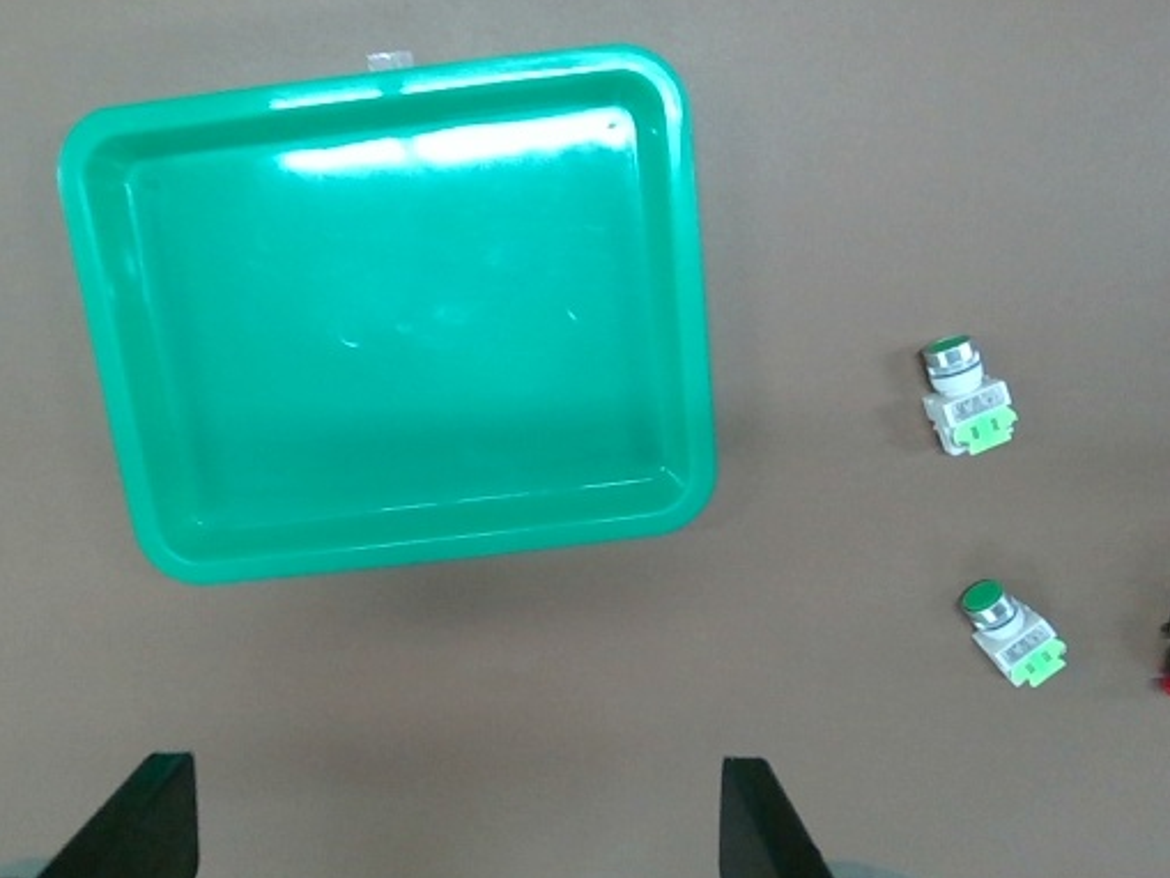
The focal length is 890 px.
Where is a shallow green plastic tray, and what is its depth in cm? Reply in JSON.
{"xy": [396, 304], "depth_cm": 50.8}
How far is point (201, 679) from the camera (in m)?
0.556
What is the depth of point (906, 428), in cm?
52.6
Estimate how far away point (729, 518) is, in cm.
53.6
